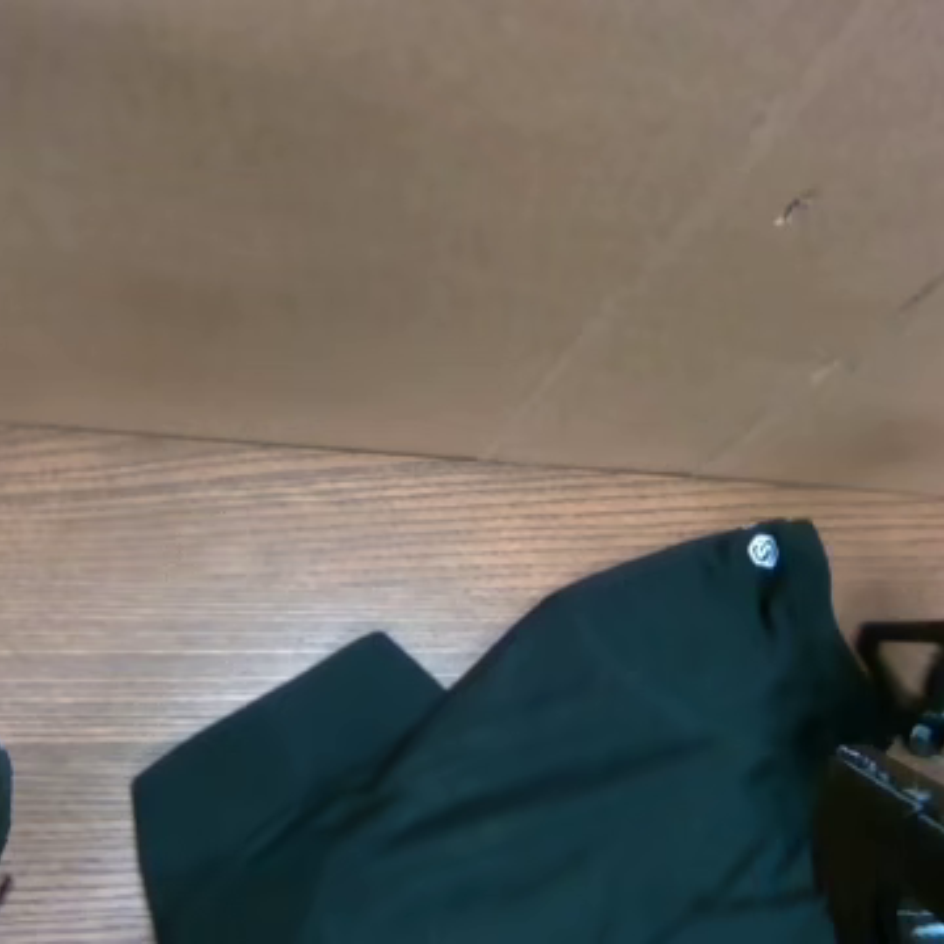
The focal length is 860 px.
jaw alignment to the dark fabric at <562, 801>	2.9 in to the right / 10.7 in down
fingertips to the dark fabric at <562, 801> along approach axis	9.8 in
